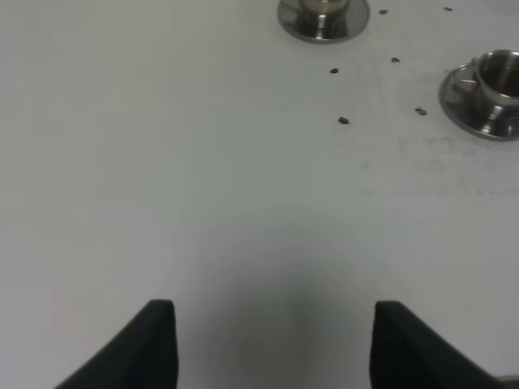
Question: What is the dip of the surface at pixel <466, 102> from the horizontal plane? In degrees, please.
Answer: 41

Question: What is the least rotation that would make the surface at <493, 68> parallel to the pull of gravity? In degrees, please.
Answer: 59

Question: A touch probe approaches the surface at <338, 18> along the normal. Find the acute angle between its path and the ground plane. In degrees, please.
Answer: 61

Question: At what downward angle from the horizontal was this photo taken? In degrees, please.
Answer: 57

